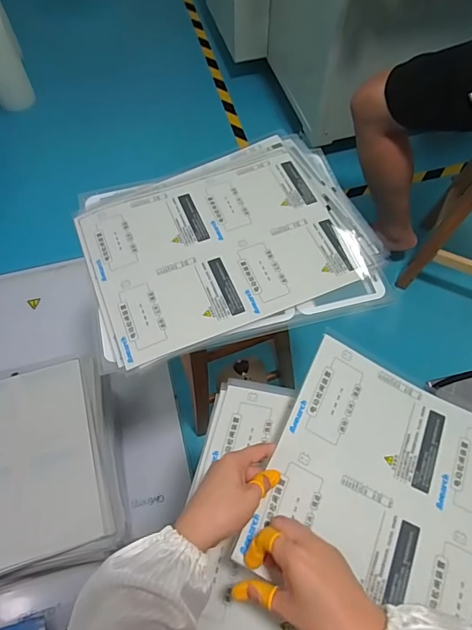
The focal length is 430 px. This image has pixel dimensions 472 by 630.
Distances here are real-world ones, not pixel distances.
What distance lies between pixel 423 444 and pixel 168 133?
2.473 m

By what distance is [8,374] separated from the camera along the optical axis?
1.011m

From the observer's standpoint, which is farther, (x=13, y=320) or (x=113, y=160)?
(x=113, y=160)

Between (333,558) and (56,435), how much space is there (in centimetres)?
72.5

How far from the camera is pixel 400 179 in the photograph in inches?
41.18

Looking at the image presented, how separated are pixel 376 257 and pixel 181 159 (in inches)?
84.21

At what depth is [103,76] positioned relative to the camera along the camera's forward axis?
91.51 inches

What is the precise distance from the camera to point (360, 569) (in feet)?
1.464

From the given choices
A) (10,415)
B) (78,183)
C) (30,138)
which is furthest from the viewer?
(78,183)

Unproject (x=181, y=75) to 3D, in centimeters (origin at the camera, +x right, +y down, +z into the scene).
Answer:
(-32.8, -144.5, 257.4)

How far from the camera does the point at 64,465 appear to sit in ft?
2.962

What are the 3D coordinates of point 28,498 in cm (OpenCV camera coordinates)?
(-42.6, 37.5, 87.2)

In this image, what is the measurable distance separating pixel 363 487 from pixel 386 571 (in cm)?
8.4

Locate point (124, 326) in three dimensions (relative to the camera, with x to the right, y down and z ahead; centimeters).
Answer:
(-15.7, 1.6, 59.9)

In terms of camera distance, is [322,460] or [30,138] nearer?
[322,460]

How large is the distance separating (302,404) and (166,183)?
43.4cm

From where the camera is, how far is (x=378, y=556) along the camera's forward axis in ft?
1.489

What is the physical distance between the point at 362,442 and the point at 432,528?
0.114 meters

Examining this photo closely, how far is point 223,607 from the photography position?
1.462ft

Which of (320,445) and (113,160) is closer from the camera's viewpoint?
(320,445)

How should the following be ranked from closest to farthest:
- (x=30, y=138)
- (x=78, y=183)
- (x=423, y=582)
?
(x=423, y=582) < (x=30, y=138) < (x=78, y=183)

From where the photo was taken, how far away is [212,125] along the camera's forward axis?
2.673m

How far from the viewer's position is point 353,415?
20.36 inches
